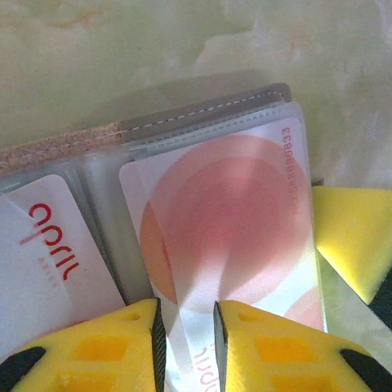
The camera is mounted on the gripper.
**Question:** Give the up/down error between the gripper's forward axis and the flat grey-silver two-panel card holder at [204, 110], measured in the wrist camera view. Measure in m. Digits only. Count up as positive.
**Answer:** +0.047

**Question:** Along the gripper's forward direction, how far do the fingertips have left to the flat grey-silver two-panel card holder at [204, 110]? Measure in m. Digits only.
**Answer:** 0.032

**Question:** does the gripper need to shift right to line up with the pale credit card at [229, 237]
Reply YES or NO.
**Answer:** YES

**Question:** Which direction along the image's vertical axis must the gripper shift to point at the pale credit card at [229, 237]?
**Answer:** up

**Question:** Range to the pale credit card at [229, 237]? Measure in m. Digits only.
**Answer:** 0.090

